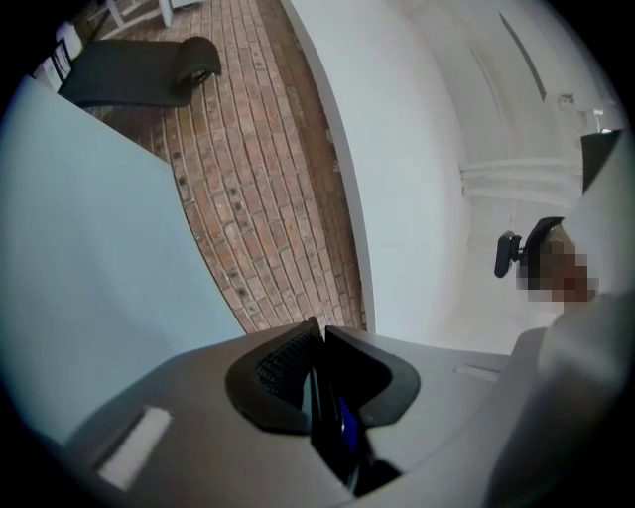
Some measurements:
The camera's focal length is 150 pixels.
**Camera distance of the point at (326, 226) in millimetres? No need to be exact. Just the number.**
711

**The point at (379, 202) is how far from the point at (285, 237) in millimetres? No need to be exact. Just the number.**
450

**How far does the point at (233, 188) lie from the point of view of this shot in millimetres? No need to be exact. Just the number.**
509

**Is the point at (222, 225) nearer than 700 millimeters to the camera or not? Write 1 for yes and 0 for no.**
1

